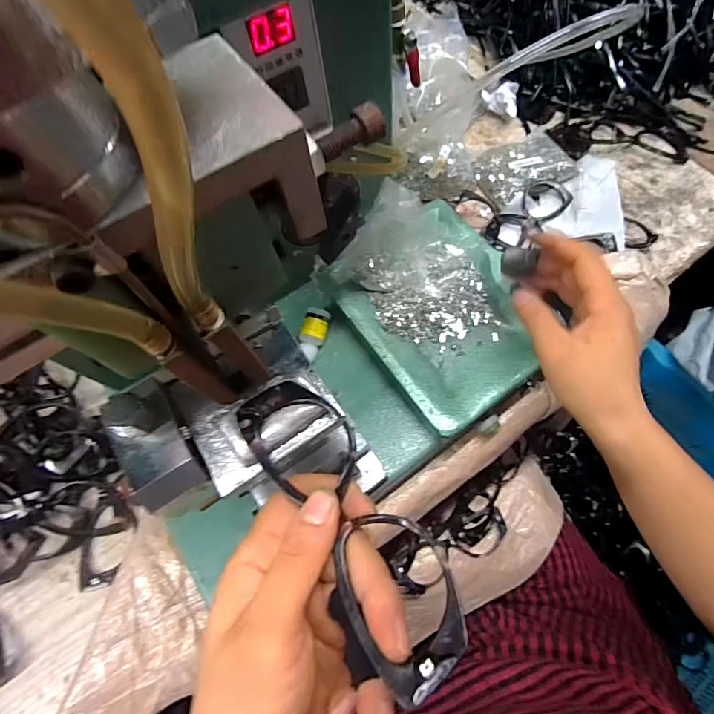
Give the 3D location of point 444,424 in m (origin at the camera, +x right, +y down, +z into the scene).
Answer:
(0.070, 0.052, 0.337)

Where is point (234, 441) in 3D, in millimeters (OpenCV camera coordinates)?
(-63, 43, 232)

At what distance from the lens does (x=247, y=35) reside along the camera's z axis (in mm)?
215

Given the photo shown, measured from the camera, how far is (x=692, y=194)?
533mm

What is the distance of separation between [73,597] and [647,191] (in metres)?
0.765

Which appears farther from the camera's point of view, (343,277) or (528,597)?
(528,597)

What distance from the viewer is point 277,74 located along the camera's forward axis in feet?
0.786

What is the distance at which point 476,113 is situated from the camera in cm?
58.6

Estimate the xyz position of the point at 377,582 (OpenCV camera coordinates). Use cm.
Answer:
(0.9, 9.2, 18.2)

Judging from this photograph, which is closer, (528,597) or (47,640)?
(47,640)

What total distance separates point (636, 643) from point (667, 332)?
1149 millimetres

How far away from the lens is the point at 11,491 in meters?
0.411

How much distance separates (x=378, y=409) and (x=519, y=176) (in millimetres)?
351

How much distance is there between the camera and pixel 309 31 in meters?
0.230

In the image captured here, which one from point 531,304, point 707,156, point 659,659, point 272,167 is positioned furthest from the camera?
point 707,156

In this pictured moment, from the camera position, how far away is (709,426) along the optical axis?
91.3cm

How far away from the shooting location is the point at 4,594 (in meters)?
0.399

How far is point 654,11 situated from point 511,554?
0.754 metres

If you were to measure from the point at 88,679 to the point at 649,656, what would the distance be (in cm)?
53.2

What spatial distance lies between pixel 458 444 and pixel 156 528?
27.5 cm

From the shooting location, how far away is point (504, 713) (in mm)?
279

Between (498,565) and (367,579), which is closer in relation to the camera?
(367,579)

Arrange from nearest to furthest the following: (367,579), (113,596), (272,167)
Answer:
(272,167)
(367,579)
(113,596)
